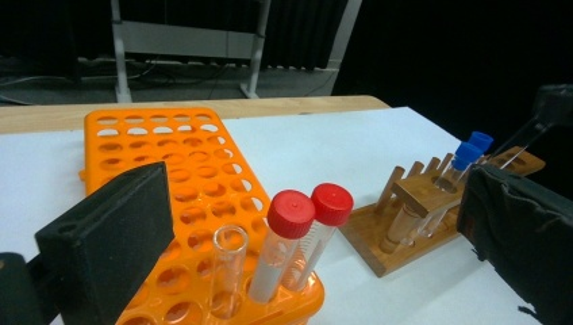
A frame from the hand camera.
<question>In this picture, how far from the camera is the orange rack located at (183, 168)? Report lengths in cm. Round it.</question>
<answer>That's 24 cm.</answer>
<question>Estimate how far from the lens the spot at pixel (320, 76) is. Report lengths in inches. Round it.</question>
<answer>Close to 102 in.</answer>
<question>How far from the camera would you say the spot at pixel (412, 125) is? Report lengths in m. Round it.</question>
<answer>It's roughly 0.56 m from the lens.</answer>
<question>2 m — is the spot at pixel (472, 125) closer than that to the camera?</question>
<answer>Yes.</answer>
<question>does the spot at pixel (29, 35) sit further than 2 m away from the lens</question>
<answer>No.</answer>
